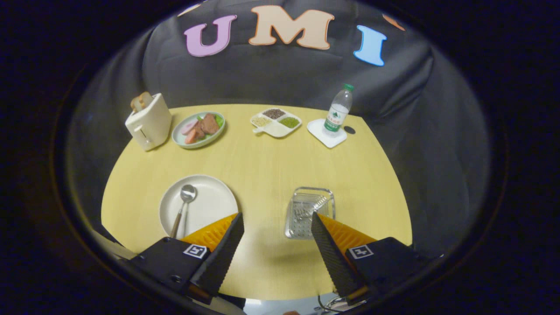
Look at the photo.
Query: camera to the surface at x=175, y=91 distance pls
Result: 21.0 inches
Query: Could you tell me how far apart the surface at x=286, y=260 and the surface at x=175, y=91 really are?
Result: 38.7 inches
Query: am i right that the surface at x=366, y=153 is further from camera than the surface at x=286, y=260
Result: yes
Query: Who's farther from the camera here, the surface at x=173, y=162 or the surface at x=371, y=162?
Result: the surface at x=371, y=162
Query: Which sits further from the lens, the surface at x=306, y=78 or the surface at x=267, y=194?
Result: the surface at x=306, y=78
Query: How far would I have to move to get from the surface at x=371, y=162 to the surface at x=366, y=153 in a straight line?
Result: 1.9 inches
